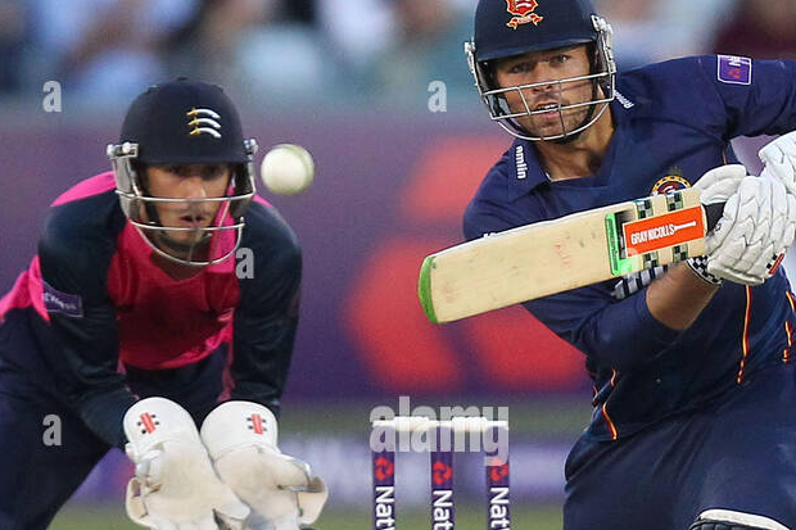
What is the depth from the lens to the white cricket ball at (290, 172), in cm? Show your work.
Edges: (259, 169), (315, 169)
Real span across the view ~ 12.3 cm
Apparent span = 315 - 259 = 56 px
Focal length ~ 2660 px
Distance from the camera = focal length * real span / apparent span = 2660 * 12.3 / 56 = 584.3 cm
